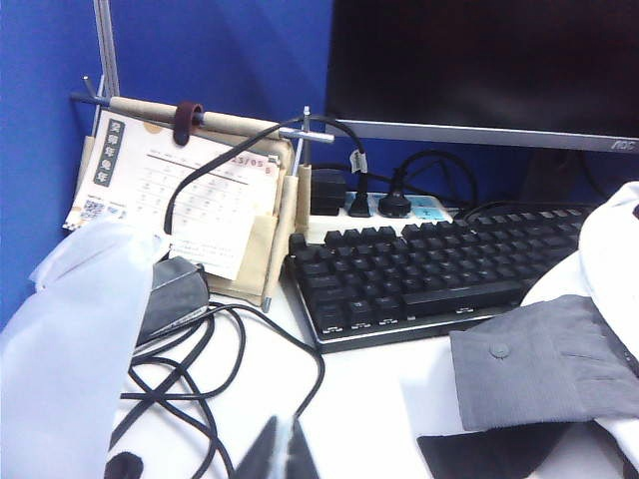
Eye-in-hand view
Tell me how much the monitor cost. Can't tell from the photo.
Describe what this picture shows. A white desk against a blue partition holds a black keyboard, a monitor, a desk calendar, a power strip with plugs, tangled black cables, and some grey and white fabric.
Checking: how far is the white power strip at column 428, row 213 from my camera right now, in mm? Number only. 539
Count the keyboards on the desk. There is one keyboard on the desk.
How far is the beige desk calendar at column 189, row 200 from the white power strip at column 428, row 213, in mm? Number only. 280
